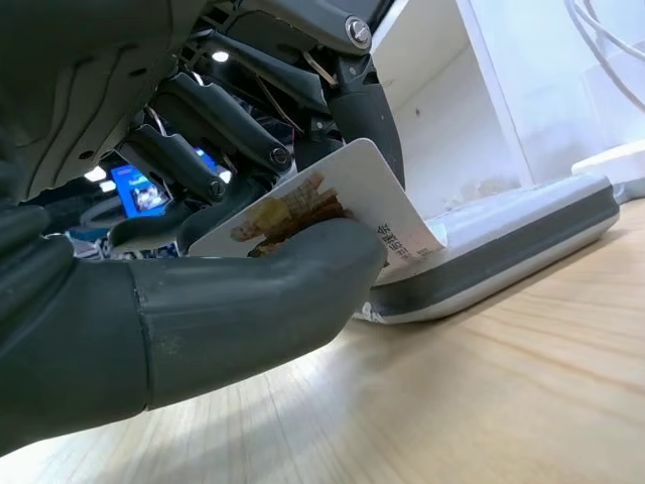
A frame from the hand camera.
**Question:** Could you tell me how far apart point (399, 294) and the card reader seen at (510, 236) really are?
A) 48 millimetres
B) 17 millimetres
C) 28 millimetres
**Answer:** A)

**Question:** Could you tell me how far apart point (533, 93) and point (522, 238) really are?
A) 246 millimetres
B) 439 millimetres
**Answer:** A)

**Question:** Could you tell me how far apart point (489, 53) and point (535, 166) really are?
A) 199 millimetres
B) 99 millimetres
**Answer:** B)

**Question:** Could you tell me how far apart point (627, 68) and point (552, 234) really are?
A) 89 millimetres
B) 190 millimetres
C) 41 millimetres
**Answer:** B)

